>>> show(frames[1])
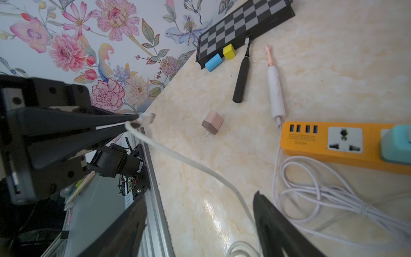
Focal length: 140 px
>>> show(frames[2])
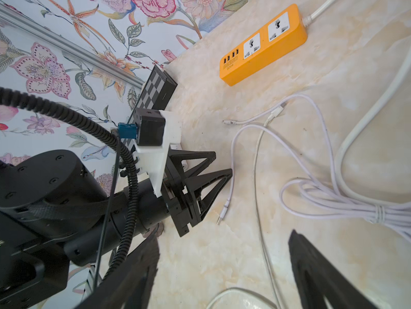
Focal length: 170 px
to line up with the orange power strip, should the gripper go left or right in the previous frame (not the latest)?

Right.

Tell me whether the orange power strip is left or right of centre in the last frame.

Right.

